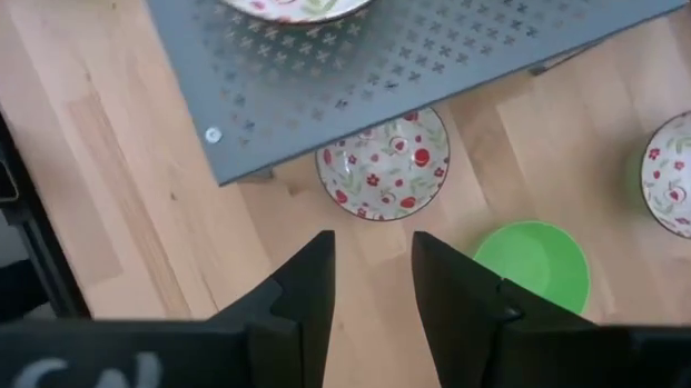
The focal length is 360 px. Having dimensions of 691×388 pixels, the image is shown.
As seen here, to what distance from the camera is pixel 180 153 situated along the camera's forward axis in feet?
1.269

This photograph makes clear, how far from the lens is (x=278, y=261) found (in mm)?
384

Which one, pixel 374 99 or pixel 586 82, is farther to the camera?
pixel 586 82

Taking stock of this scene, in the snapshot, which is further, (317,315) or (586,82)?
(586,82)

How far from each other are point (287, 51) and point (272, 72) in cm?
1.7

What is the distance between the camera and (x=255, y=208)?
386mm

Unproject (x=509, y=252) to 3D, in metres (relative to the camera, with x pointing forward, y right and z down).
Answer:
(0.386, 0.175, 0.063)

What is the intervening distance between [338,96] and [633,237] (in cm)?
37.6

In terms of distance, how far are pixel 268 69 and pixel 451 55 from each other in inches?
4.71

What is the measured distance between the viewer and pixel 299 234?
0.385 metres

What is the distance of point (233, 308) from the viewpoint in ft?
0.213

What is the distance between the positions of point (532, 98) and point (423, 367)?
0.316 metres

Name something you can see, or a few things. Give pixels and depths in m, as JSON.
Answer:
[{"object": "stand", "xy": [433, 60], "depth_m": 0.237}, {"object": "speckled bowl", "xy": [385, 166], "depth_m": 0.374}, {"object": "green bowl", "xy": [533, 265], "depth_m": 0.386}]

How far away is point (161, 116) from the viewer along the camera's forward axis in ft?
1.274

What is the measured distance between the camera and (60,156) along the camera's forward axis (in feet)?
1.265

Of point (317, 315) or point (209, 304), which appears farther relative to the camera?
point (209, 304)

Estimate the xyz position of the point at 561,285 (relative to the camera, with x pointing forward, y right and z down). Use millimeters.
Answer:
(371, 223, 94)

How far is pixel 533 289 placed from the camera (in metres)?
0.385
